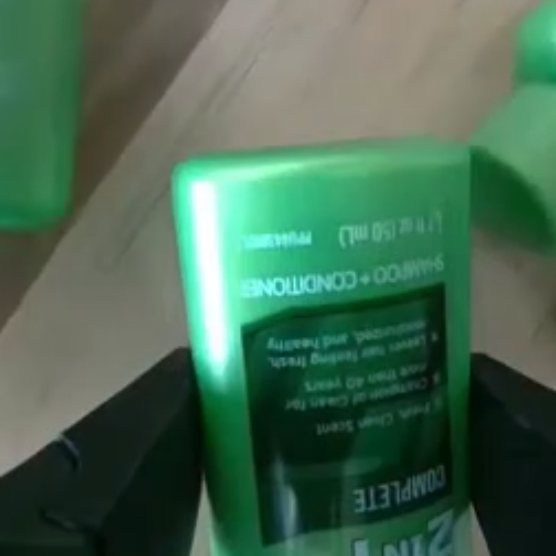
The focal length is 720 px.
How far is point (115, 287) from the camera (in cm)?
10.8
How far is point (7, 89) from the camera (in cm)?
8.3
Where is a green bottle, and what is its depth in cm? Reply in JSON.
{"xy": [325, 228], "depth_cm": 8.2}
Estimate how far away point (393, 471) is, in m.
0.088
